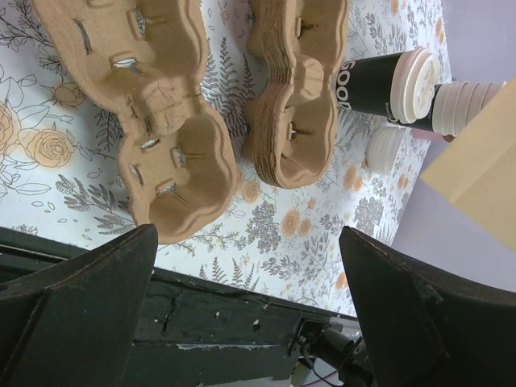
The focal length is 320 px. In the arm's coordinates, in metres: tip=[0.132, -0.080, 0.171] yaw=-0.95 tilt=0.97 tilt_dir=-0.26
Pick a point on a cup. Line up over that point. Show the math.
Cup: at (391, 86)
Spot straight below the gripper: (131, 188)
Offset right in the image ≈ 0.308 m
Offset up in the image ≈ 0.071 m
Image right, in the arm's axes = (cos(yaw), sin(yaw)) = (cos(-0.95), sin(-0.95)) = (0.582, -0.813)
Image up, in the arm's axes = (-sin(yaw), cos(yaw)) = (0.813, 0.582)
Move = offset right × image right + offset up × image up = 0.308 × (0.582, -0.813) + 0.071 × (0.813, 0.582) = (0.237, -0.209) m
Goal = tip + move = (0.132, -0.080) + (0.237, -0.209) = (0.369, -0.289) m
Length of the move = √(0.237² + (-0.209)²) = 0.316 m
Lined up before the move (within 0.02 m)? 0.316 ≥ 0.02, so no
